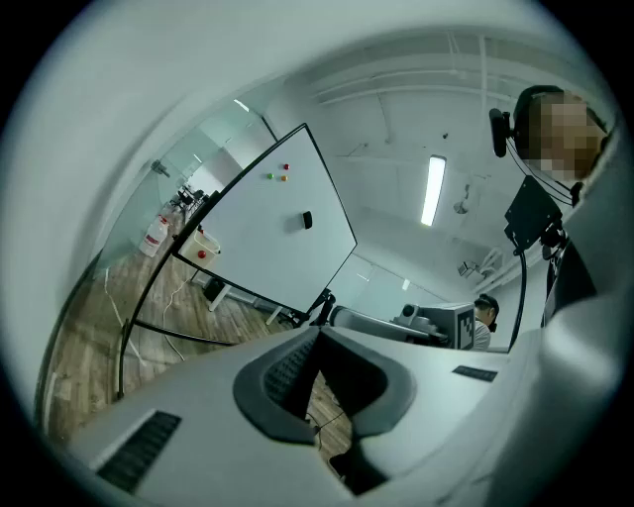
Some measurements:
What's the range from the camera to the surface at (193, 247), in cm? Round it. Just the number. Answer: 46
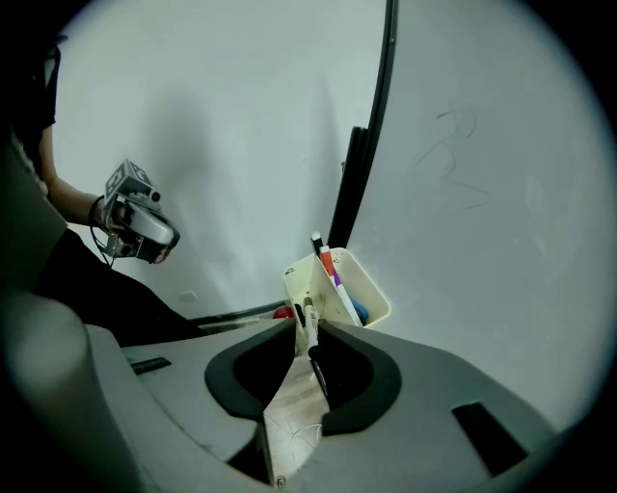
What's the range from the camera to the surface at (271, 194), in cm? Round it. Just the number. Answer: 57
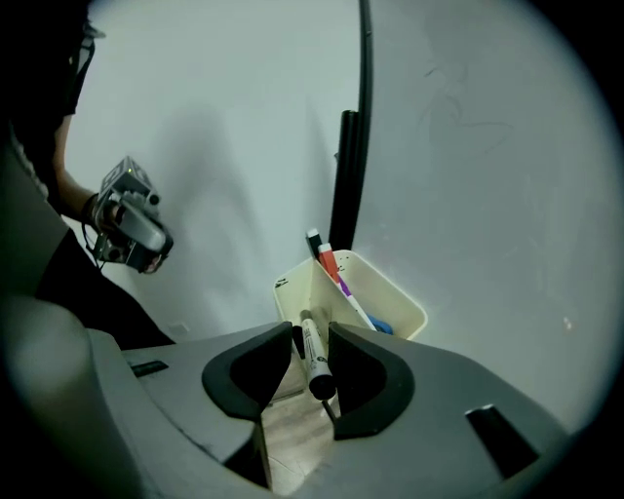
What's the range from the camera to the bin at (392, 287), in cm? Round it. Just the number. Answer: 13
